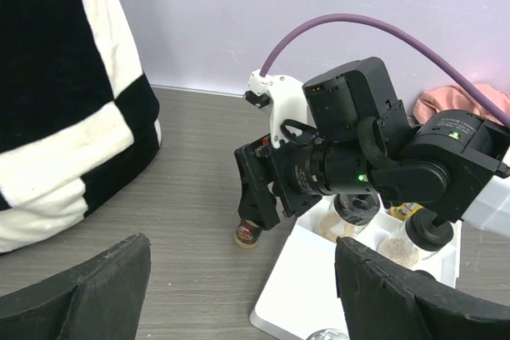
**Question:** you're the gripper. is the white tray at (297, 307) less than 100 millimeters from your fingertips? Return a boolean.
**Answer:** false

